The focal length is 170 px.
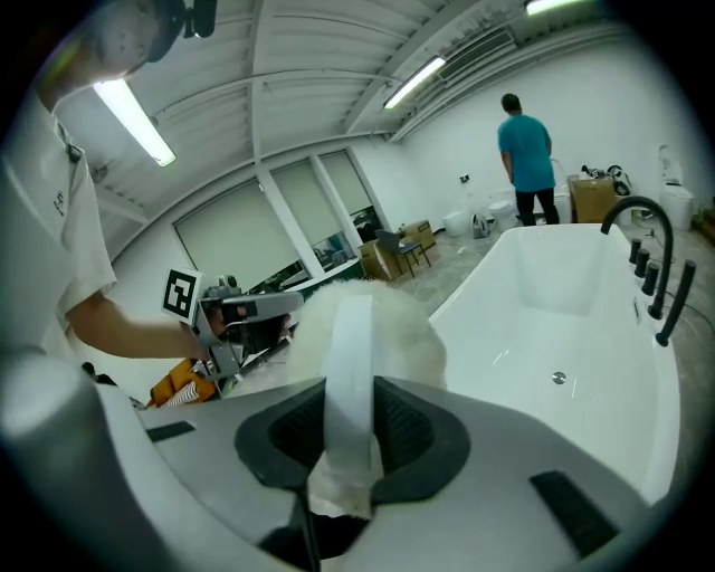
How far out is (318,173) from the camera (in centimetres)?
262.5

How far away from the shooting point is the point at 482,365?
2.307 ft

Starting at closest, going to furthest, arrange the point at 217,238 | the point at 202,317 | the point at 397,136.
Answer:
the point at 202,317 → the point at 217,238 → the point at 397,136

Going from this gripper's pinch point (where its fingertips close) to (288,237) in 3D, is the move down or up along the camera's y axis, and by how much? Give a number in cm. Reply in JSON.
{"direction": "up", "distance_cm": 94.7}

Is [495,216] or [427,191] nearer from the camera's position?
[495,216]

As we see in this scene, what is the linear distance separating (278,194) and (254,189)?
1.441ft

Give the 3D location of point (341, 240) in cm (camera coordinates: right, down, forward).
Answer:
(-28.6, -97.1, 307.0)

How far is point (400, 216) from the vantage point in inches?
132.13

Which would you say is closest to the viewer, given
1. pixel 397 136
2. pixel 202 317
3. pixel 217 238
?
pixel 202 317

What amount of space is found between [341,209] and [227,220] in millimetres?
1899

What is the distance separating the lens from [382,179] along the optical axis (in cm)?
309.0

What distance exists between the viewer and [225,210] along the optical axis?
206.8cm

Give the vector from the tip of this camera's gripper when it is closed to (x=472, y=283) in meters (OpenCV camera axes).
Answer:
(0.504, -0.094, 0.538)

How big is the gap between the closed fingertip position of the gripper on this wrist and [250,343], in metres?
0.19

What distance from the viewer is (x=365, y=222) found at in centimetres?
328.2

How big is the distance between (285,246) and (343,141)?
2.37 meters

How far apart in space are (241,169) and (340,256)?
7.338 ft

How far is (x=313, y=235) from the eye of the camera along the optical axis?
2788 mm

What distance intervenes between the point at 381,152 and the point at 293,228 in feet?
8.44

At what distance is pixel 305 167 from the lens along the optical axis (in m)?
2.57

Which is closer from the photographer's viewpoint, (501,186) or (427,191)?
(501,186)

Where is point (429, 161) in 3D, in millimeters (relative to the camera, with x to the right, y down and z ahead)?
(1634, -2944, 3052)

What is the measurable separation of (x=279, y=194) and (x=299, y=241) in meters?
0.84

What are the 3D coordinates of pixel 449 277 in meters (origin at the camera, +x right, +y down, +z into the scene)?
(1.105, -0.178, 1.853)

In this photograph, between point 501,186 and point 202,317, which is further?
point 501,186

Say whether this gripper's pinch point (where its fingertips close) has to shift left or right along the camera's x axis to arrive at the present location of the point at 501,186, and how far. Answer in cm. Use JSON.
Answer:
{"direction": "right", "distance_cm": 267.7}

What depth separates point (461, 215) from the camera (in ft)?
9.36
